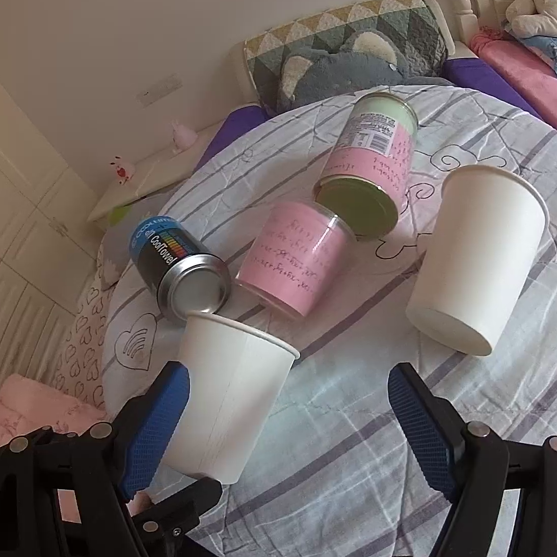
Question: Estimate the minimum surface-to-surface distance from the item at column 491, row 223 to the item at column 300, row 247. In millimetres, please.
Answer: About 59 mm.

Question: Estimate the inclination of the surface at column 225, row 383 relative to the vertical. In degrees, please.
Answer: About 45 degrees.

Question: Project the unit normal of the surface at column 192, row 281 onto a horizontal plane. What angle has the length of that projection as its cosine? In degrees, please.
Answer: About 0 degrees.

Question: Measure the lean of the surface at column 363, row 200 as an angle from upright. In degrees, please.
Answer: About 2 degrees.

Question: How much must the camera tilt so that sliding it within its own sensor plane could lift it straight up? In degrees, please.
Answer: About 45 degrees.

